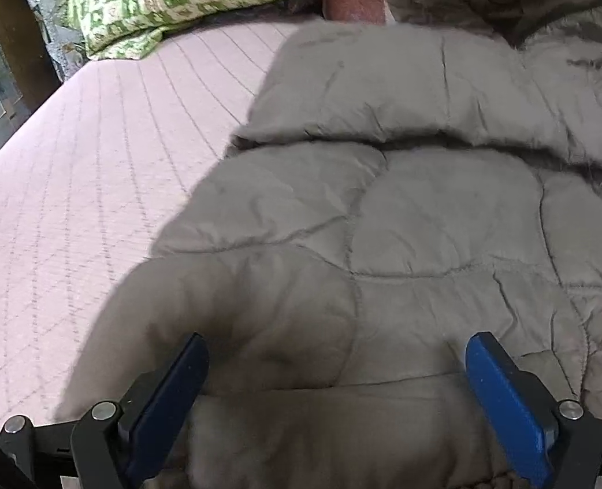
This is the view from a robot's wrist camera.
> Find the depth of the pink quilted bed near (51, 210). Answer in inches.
10.6
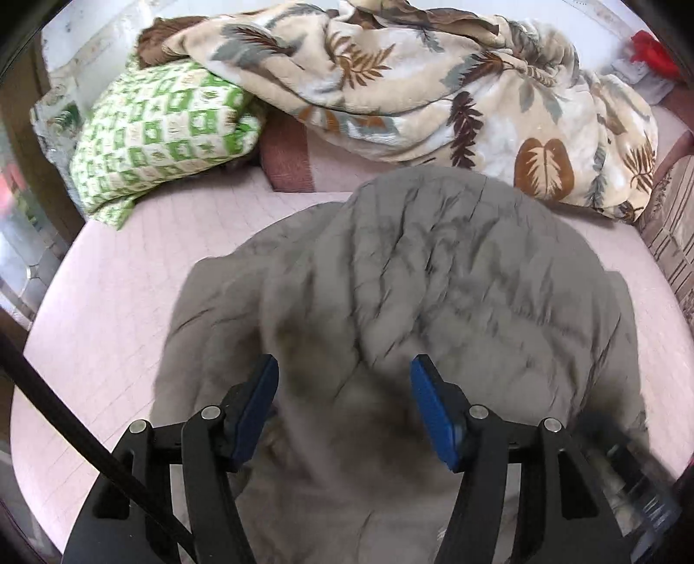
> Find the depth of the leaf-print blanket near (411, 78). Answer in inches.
11.2
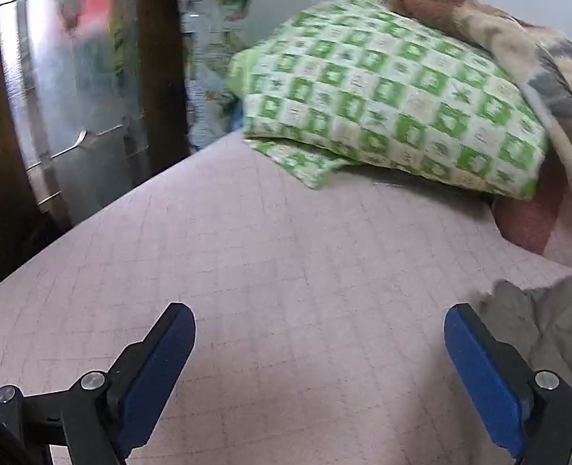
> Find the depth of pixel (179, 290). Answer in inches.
14.8
